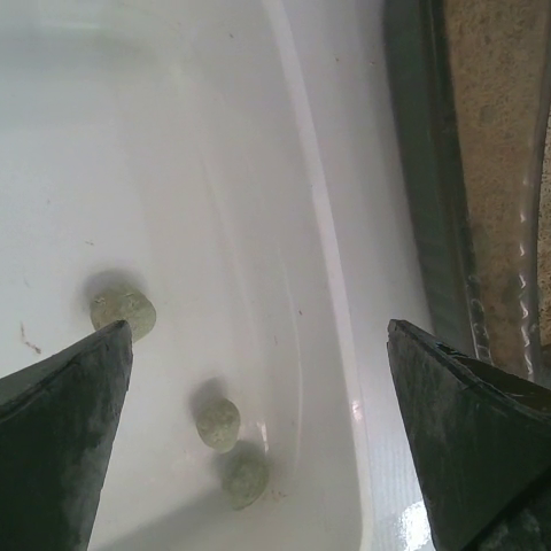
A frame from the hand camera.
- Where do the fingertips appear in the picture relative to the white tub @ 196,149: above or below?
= below
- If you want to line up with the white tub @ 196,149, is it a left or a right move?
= left
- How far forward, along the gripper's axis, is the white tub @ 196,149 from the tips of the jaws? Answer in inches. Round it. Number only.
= 5
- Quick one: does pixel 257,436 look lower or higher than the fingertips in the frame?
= lower
